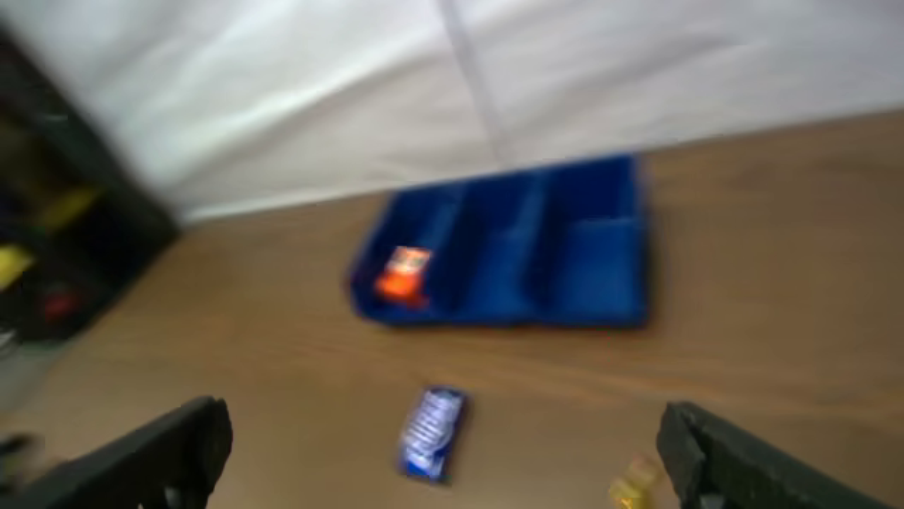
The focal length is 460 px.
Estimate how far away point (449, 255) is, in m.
0.50
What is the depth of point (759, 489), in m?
0.07
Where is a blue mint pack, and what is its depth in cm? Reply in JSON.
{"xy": [431, 429], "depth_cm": 39.0}
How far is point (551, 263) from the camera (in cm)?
47.2
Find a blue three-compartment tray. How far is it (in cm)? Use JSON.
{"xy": [531, 233], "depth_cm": 42.8}
